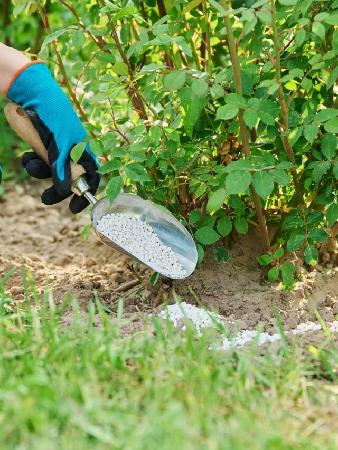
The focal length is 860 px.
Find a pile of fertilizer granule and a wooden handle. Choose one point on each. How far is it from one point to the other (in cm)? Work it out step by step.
Pile of fertilizer granule: pixel (140, 243), depth ~ 105.3 cm
Wooden handle: pixel (33, 135), depth ~ 107.2 cm
Offset across the image ~ 19.1 cm
Depth offset = 107.2 - 105.3 = 1.9 cm
Distance = sqrt(offset across the image**2 + depth offset**2) = sqrt(19.1**2 + 1.9**2) = 19.2 cm
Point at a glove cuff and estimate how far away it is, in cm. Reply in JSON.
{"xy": [19, 72], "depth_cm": 104.8}
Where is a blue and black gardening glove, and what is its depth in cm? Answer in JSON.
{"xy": [52, 133], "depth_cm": 105.1}
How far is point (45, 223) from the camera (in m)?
1.46
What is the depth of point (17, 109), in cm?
107.0
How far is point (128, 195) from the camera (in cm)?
108.1
